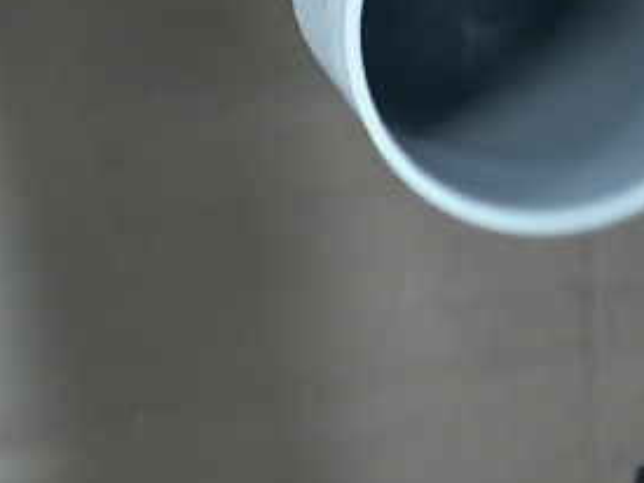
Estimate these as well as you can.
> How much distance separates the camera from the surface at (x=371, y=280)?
34.1 centimeters or so.
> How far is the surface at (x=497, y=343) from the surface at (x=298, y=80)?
10.7 centimeters or so.
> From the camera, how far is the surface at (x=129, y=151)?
31.4 centimeters, roughly.
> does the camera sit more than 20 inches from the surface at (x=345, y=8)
no
